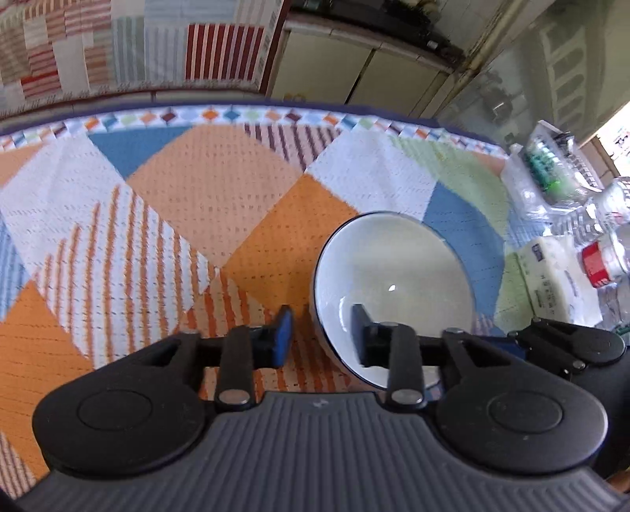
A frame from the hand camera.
Input: depth from camera for pixel (427,91)
(Unit: m)
Output: 1.130
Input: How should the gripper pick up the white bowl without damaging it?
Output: Grip it gently by the rim and keep it steady as it lifts.
Input: Which of the pale tissue pack at (551,276) and pixel (321,67) is at the greater distance from the camera?
Output: pixel (321,67)
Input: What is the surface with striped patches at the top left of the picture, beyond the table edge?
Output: Patchwork-patterned fabric
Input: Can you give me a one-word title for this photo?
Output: Reaching
